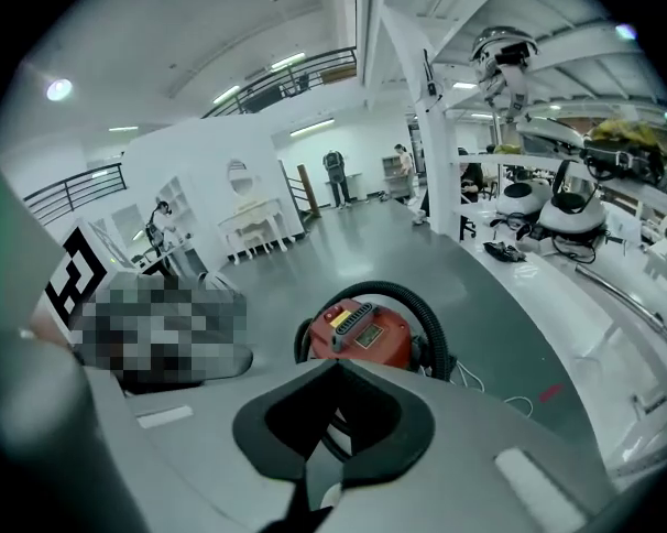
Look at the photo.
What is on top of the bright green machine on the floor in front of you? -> The machine is red, not green; it has a grey handle on top.
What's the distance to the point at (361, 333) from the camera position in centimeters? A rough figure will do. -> 36 centimeters.
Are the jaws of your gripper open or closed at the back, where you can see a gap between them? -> Open
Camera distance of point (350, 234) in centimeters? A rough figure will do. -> 234 centimeters.
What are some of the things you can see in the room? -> A red machine with a black hose, a white vanity table, people, railings, shelves and ceiling lights
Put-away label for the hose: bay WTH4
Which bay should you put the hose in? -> Bay WTH4
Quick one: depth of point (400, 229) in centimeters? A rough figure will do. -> 199 centimeters.
